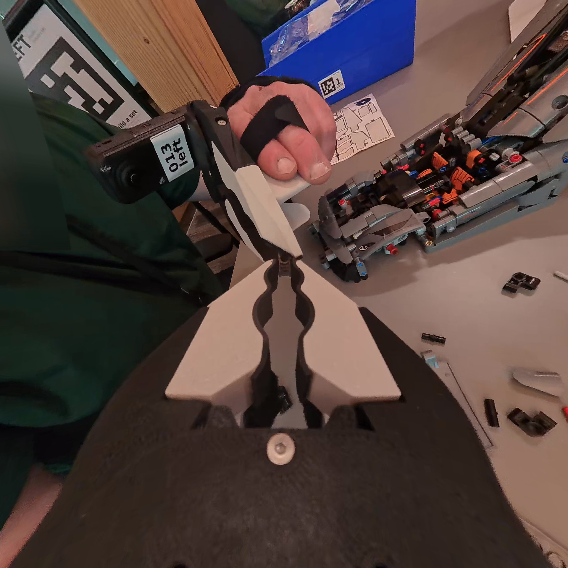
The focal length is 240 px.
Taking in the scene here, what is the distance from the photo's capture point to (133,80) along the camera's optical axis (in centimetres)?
171.7

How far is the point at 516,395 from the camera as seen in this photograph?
15.5cm

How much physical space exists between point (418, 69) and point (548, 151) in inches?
12.65

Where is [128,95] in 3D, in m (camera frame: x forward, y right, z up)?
(0.666, -0.435, 0.528)

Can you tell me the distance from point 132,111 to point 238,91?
0.712 metres

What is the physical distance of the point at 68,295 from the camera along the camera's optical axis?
269 millimetres

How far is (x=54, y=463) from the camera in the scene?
261 millimetres

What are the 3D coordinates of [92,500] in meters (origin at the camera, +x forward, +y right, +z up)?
(0.044, -0.036, -0.040)

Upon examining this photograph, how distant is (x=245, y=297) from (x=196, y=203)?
987mm

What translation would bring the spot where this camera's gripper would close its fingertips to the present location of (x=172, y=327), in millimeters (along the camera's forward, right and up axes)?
(194, -163, -78)

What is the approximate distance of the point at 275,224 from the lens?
0.142 m

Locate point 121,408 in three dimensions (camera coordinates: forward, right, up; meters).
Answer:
(0.060, -0.041, -0.031)

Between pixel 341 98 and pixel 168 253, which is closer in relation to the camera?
pixel 168 253

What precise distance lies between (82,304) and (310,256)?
10.78 inches

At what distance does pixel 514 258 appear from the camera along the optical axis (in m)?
0.193

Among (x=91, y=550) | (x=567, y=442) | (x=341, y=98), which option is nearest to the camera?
(x=91, y=550)

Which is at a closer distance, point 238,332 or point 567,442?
point 238,332

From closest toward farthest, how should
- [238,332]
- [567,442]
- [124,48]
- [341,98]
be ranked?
1. [238,332]
2. [567,442]
3. [341,98]
4. [124,48]

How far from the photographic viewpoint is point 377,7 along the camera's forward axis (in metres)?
0.338

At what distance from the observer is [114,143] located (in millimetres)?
177

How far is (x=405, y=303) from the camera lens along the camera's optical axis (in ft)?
0.710

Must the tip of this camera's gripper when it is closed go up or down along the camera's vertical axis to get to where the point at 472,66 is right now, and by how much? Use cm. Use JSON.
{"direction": "up", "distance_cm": 28.3}

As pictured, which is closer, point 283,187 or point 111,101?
point 283,187

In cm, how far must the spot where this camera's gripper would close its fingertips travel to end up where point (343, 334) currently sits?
8.0

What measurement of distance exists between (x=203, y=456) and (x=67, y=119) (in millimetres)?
455

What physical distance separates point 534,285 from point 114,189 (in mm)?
326

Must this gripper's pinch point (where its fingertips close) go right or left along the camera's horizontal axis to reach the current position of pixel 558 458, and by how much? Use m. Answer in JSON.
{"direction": "right", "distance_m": 0.155}
